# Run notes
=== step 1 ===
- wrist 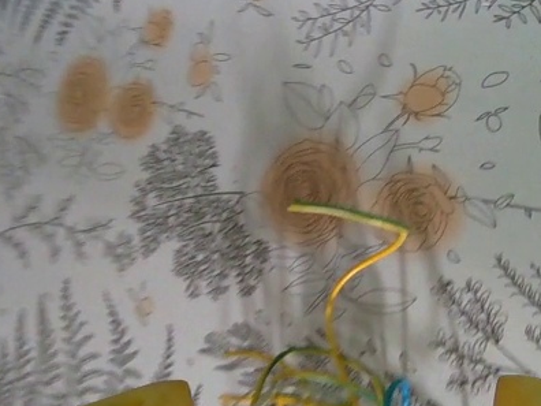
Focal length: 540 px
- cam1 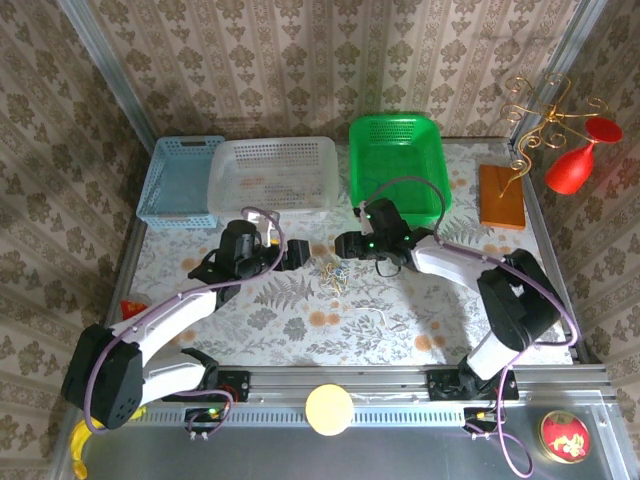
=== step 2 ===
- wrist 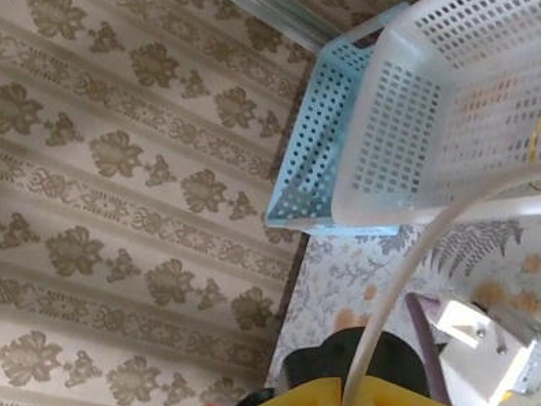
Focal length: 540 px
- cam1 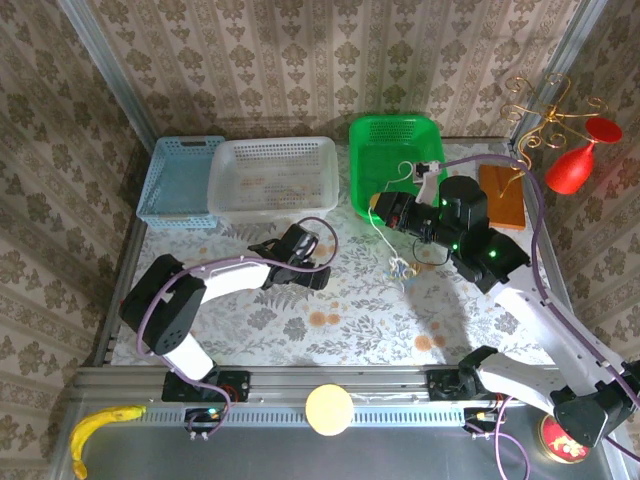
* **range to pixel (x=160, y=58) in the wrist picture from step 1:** 25.0 cm
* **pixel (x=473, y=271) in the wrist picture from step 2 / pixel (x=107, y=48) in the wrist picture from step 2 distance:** 56.8 cm
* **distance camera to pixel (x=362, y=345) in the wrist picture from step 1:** 17.5 cm
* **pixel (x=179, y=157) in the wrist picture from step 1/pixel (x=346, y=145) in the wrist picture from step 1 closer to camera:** pixel (x=346, y=145) in the wrist picture from step 1
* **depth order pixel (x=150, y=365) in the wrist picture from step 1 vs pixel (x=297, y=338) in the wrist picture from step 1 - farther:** pixel (x=150, y=365) in the wrist picture from step 1
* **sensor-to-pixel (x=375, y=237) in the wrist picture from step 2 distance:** 66.2 cm
